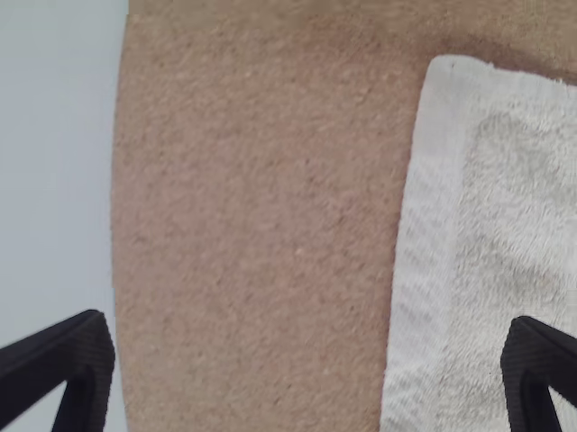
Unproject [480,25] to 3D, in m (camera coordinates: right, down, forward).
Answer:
(0.058, -0.068, 0.148)

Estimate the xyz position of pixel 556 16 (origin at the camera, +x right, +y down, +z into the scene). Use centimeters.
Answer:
(9.1, -7.7, 14.6)

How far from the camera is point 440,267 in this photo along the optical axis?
15.3cm

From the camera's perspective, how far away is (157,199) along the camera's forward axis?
0.16 meters

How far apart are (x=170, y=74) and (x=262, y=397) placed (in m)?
0.11

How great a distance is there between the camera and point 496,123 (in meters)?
0.15

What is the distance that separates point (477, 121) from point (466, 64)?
20 millimetres

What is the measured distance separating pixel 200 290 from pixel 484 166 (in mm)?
101

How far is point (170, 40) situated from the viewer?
155mm

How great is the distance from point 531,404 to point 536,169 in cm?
9.0

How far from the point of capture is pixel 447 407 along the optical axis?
0.510ft

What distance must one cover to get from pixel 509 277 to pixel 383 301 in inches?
1.71

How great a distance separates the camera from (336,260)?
0.510ft

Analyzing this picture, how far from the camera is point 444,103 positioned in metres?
0.15

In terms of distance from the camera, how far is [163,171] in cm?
15.8

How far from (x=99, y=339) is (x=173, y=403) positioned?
84 millimetres

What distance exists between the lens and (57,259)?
16.3cm

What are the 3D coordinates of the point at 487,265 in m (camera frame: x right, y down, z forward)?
(0.057, 0.013, 0.152)
